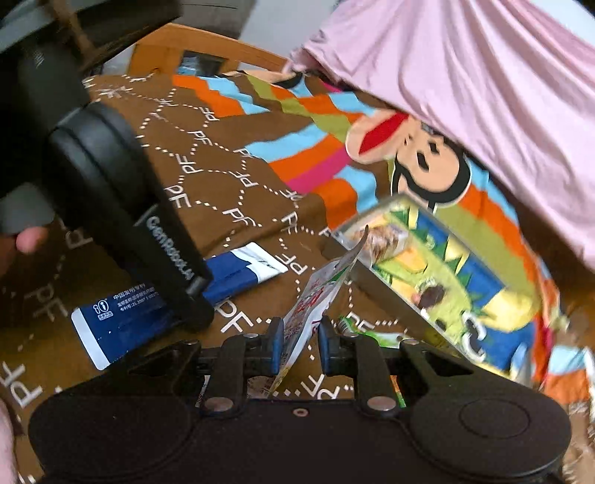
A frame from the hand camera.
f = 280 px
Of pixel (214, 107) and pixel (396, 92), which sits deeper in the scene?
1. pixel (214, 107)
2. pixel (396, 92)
2
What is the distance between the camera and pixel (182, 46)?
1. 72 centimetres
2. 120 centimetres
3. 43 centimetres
3
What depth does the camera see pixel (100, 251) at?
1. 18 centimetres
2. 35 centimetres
1
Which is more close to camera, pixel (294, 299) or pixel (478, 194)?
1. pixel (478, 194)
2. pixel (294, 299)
2
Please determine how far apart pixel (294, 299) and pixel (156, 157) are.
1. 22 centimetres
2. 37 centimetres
1
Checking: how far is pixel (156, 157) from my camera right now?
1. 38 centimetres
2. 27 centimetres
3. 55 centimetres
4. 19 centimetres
2
